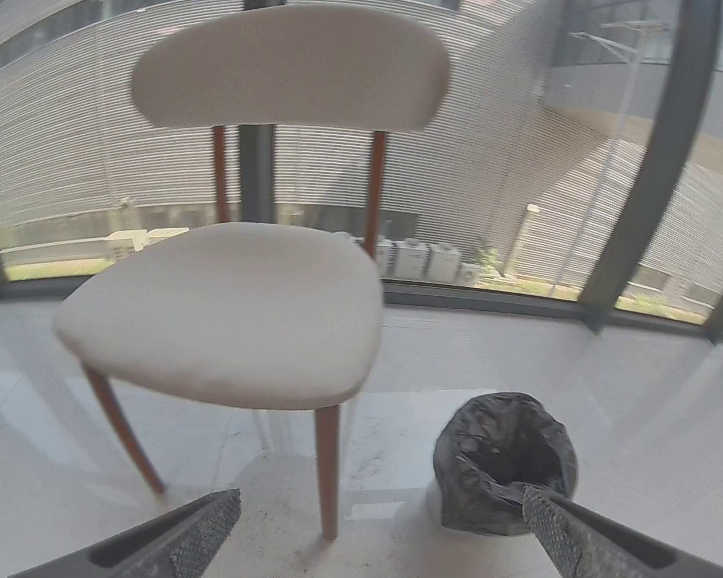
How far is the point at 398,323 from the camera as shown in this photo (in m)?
1.002

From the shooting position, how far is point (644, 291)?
48.99 inches

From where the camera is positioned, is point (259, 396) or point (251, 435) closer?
point (259, 396)

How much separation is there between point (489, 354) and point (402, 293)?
1.252 feet

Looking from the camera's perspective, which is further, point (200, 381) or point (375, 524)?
point (375, 524)

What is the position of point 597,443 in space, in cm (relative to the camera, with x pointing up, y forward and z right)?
(-41.5, 64.6, 68.4)

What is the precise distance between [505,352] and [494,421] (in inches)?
21.13

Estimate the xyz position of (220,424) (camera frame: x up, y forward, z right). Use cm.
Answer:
(-29.9, 60.5, -32.7)

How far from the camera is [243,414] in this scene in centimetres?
64.2

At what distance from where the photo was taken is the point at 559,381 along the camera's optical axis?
84.7 centimetres

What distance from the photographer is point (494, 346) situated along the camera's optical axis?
95.8 centimetres

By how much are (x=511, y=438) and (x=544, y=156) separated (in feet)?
3.072

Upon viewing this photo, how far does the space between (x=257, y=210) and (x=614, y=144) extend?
1.272 m

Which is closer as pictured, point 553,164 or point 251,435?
point 251,435

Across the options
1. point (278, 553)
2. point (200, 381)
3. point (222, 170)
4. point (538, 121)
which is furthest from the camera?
point (538, 121)

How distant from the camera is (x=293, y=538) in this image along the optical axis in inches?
16.61

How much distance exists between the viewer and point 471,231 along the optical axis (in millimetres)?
1070

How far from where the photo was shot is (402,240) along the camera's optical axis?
1.073 metres

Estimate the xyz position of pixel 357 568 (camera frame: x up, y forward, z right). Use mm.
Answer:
(-485, 386, -12)

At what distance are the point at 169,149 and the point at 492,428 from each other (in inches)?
45.09

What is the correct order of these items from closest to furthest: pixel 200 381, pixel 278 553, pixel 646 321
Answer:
1. pixel 200 381
2. pixel 278 553
3. pixel 646 321

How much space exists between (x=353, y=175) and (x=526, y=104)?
1.956 feet

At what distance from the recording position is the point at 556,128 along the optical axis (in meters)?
0.868
